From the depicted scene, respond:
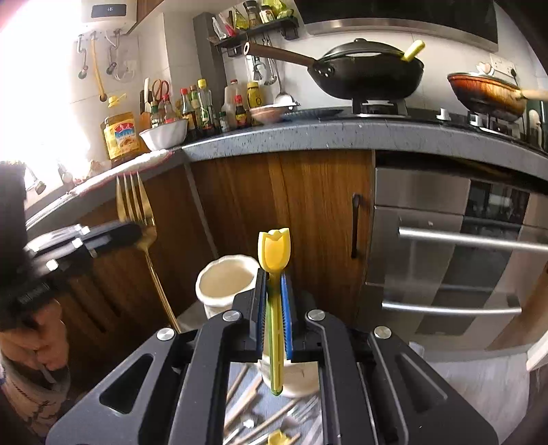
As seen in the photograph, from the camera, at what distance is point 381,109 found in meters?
0.484

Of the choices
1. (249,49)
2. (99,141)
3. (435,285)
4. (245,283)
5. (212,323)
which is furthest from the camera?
(99,141)

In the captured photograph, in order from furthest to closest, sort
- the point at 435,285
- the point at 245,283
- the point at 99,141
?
the point at 99,141, the point at 435,285, the point at 245,283

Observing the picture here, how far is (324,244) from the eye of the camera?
1.571ft

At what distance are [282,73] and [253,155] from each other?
0.650 metres

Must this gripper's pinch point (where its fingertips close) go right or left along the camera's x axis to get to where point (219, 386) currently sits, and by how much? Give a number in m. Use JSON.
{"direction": "left", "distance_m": 0.017}

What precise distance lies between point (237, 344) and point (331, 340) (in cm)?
3.4

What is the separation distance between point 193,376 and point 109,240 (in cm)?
11.1

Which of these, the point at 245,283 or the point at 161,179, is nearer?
the point at 245,283

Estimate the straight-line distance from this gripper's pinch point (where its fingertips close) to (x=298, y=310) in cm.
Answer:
4.5

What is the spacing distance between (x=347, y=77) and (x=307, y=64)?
0.105 meters

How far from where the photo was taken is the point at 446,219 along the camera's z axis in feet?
1.016

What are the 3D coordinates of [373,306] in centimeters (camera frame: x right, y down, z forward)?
(27.9, 22.5, 50.1)

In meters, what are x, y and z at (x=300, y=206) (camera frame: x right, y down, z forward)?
(0.064, -0.038, 0.458)

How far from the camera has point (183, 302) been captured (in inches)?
22.52

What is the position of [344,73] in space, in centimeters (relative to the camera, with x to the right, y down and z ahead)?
(17.7, -36.7, 39.6)

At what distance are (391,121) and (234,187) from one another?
1.262ft

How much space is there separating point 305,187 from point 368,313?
403 mm

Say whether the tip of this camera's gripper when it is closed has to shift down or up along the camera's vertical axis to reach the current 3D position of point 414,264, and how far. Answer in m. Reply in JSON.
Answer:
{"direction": "down", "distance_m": 0.053}

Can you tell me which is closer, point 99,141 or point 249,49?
point 249,49

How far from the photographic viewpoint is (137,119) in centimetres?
74.6

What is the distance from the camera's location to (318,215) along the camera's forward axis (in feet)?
1.473

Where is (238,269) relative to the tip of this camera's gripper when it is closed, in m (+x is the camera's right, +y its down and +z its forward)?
(-0.045, 0.023, 0.144)

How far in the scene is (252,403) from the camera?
0.709ft

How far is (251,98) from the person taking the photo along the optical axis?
84.6 centimetres

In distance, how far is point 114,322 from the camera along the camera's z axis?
1.187ft

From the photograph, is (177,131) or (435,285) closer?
(435,285)
